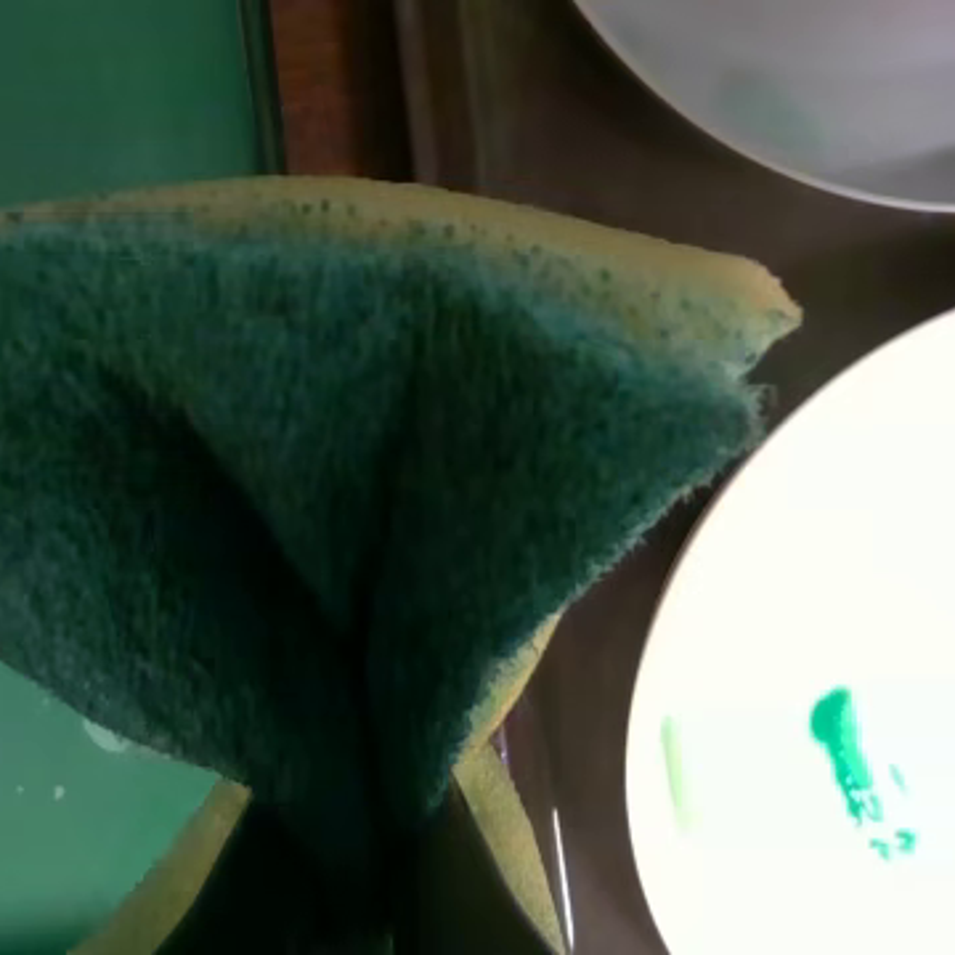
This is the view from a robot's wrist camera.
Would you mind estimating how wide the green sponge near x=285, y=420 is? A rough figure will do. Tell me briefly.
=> 5cm, roughly.
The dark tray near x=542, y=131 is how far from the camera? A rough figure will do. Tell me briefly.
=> 18cm, roughly.
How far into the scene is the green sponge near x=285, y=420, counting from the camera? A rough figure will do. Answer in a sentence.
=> I'd say 7cm.
